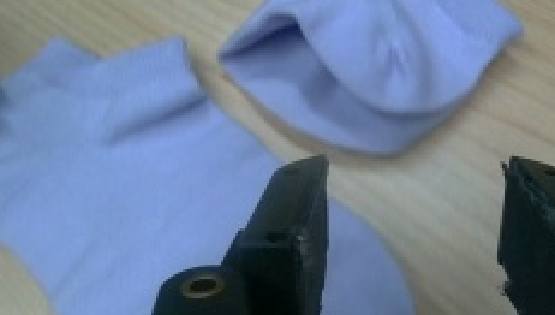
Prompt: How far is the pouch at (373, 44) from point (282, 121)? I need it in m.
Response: 0.044 meters

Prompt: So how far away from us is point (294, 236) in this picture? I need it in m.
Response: 0.075 meters

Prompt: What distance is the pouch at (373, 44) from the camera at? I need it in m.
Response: 0.168 meters

